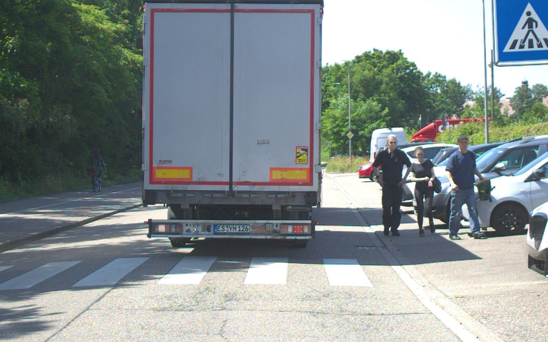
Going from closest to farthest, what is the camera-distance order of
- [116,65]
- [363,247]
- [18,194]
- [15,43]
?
[363,247]
[18,194]
[15,43]
[116,65]

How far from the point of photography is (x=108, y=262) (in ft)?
60.0

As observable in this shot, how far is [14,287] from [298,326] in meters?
5.19

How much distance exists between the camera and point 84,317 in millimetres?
11811

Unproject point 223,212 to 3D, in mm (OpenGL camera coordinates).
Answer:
(-837, -686, -21007)

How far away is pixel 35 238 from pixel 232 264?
7.89 meters

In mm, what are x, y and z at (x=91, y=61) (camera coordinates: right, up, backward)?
(-7171, 4295, -49905)

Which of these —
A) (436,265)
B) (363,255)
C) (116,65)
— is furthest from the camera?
(116,65)

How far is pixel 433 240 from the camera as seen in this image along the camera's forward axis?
2166cm

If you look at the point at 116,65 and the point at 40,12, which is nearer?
the point at 40,12

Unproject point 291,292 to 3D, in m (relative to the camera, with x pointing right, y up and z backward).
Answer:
(0.19, -1.33, -13.99)

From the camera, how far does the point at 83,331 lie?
10.9m

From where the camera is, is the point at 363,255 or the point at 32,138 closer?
the point at 363,255

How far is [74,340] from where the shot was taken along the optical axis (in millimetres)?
10367

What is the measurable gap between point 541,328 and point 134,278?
20.0 ft

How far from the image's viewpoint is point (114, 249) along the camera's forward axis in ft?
67.8

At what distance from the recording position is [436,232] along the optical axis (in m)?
23.0

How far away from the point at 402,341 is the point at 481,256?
7.92 meters

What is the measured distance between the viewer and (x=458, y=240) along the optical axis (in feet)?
69.4

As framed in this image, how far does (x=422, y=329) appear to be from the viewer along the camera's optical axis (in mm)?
11215

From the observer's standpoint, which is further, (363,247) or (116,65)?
(116,65)

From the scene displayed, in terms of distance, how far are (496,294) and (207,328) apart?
151 inches

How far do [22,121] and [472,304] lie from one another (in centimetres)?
3373
